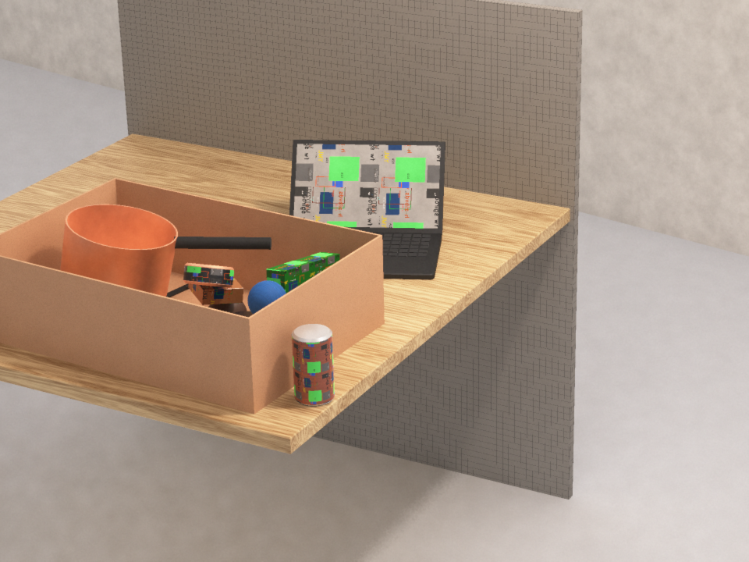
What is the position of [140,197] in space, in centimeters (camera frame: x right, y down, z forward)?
(-44.4, -15.7, 358.0)

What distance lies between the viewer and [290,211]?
3.764 meters

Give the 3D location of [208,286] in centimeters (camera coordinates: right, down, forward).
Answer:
(-28.6, 1.0, 326.4)

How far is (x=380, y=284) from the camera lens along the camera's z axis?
3333 mm

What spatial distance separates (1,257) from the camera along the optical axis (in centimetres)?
325.7

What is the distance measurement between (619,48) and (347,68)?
160.8 centimetres

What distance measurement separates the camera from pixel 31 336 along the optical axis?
328.7 centimetres

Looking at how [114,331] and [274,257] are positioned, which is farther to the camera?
[274,257]

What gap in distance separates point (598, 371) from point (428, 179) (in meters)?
1.140

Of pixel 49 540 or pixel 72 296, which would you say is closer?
pixel 72 296

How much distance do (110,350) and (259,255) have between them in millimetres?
398

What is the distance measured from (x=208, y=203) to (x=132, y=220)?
5.72 inches

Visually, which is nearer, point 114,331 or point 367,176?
point 114,331

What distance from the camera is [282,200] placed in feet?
12.947

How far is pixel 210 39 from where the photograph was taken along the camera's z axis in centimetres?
415.3

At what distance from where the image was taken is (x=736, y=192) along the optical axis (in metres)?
5.307

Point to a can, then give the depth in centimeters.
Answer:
(208, 275), 319.1 centimeters

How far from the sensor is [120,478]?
4267mm
